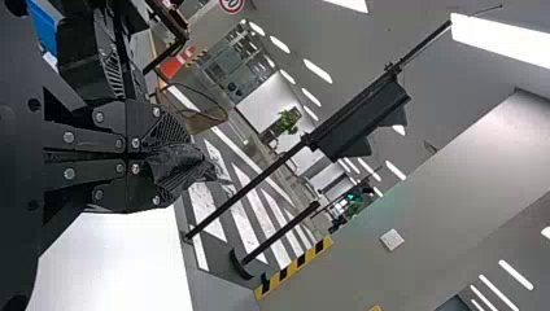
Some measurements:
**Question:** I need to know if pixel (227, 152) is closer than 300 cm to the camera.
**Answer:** Nope.

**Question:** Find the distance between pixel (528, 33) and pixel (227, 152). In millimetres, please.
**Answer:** ~4407 mm

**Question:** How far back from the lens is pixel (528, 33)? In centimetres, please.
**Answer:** Somewhere near 176.8 cm.

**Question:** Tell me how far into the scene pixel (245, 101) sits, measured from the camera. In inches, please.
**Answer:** Looks like 306.2 in.

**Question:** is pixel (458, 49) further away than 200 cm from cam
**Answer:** Yep.

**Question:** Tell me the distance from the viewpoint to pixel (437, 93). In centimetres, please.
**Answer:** Maybe 330.8 cm.

